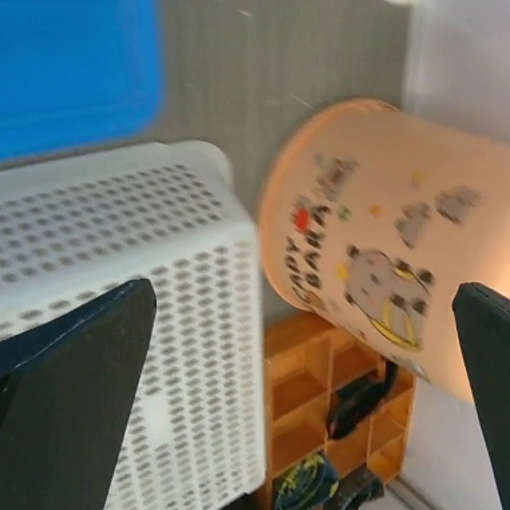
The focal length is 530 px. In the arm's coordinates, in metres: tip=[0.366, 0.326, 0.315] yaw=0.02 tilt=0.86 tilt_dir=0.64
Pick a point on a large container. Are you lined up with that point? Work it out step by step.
Large container: at (390, 208)
Where the gripper would land if lowered straight down: (3, 123)
Offset right in the image ≈ 0.215 m
Offset up in the image ≈ -0.074 m
Image right, in the arm's axes = (cos(yaw), sin(yaw)) = (cos(0.02), sin(0.02)) = (1.000, 0.020)
Image up, in the arm's axes = (-sin(yaw), cos(yaw)) = (-0.020, 1.000)
Move = offset right × image right + offset up × image up = 0.215 × (1.000, 0.020) + (-0.074) × (-0.020, 1.000) = (0.216, -0.070) m
Goal = tip + move = (0.366, 0.326) + (0.216, -0.070) = (0.582, 0.256) m
Distance to move = √(0.216² + (-0.070)²) = 0.227 m
Lined up (within 0.02 m)? 0.227 ≥ 0.02, so no
